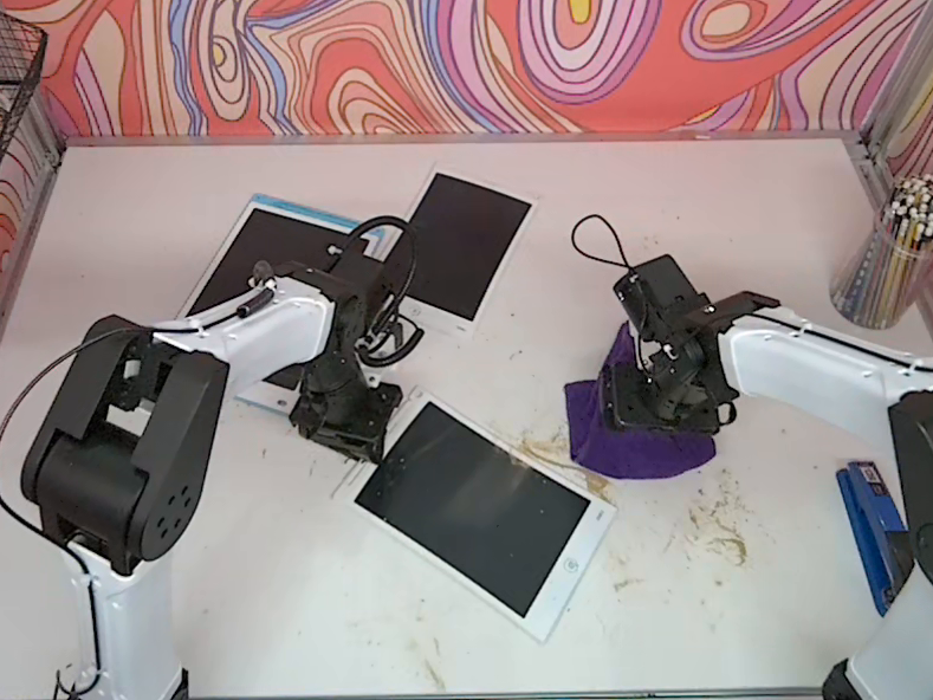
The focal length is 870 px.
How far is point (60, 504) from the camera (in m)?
0.517
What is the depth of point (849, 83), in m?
1.211
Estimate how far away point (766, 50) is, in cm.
115.9
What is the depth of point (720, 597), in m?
0.845
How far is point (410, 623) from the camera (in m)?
0.832
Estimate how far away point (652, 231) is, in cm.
112.7
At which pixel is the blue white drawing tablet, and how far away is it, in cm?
(295, 235), 112.7 cm
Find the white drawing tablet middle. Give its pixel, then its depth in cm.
(460, 232), 113.4 cm
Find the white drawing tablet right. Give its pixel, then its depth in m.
(511, 530), 0.883 m
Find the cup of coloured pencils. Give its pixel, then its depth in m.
(883, 271), 0.970 m
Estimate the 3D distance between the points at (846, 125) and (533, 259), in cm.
54.6
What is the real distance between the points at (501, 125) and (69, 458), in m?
0.853
